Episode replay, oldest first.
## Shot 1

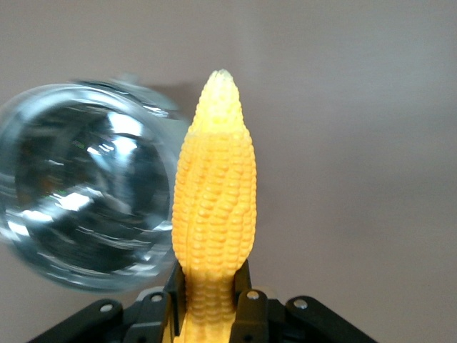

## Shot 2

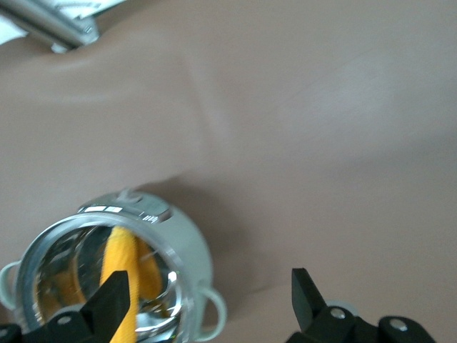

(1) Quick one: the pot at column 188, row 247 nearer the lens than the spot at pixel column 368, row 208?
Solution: Yes.
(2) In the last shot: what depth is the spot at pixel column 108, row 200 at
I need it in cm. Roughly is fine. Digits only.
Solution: 37
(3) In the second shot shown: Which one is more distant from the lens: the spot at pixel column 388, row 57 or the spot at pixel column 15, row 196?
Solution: spot at pixel column 15, row 196
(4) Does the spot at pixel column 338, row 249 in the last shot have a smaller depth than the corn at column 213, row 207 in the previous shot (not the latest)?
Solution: No.
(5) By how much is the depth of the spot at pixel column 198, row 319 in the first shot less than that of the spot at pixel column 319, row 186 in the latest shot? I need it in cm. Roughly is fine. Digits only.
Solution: 27
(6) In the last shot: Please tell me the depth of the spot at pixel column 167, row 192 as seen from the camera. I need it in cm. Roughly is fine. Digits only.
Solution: 45
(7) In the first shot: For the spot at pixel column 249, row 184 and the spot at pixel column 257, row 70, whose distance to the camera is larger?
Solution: spot at pixel column 257, row 70
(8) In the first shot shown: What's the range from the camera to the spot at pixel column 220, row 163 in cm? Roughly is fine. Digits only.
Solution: 15
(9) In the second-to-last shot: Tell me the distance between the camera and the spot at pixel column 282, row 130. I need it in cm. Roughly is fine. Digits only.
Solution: 39
